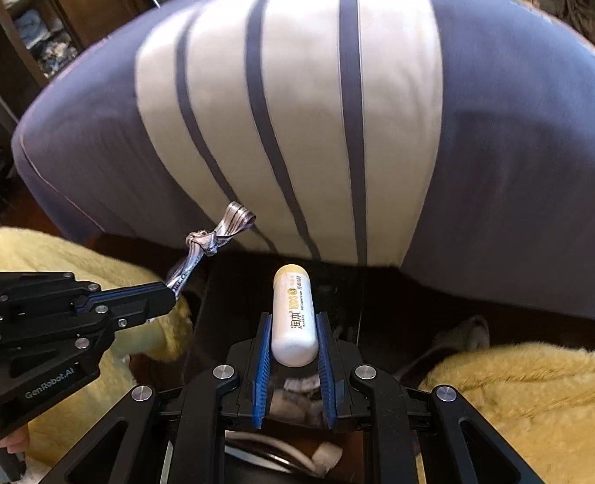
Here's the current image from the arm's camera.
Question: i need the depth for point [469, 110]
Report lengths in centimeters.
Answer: Its depth is about 10.1 cm.

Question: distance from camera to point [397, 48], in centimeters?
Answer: Approximately 10.1 cm.

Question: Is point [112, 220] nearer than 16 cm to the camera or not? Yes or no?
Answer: no

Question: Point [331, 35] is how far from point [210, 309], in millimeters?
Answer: Best guess: 319 mm.

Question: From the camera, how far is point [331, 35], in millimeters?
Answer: Point [331, 35] sits about 107 mm away.

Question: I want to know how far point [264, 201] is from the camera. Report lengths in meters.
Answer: Estimated at 0.216 m.

